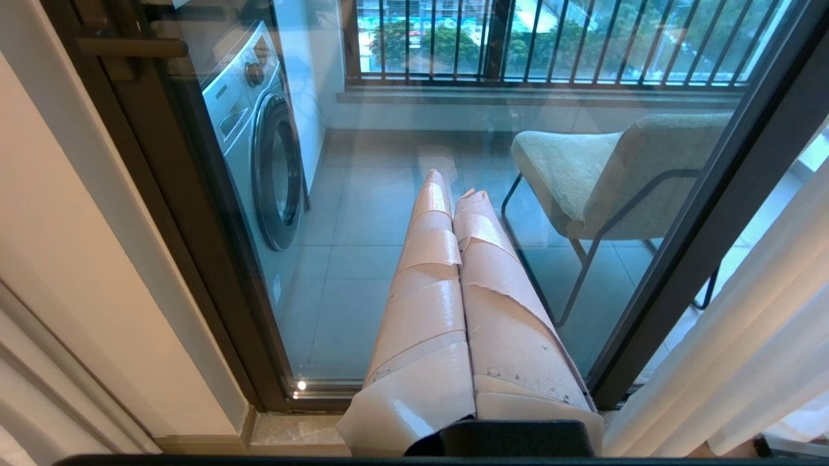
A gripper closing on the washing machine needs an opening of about twelve centimetres.
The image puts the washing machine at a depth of fifty-nine centimetres.
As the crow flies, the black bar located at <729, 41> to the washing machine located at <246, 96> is sixty-five centimetres.
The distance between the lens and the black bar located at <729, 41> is fifty-four centimetres.
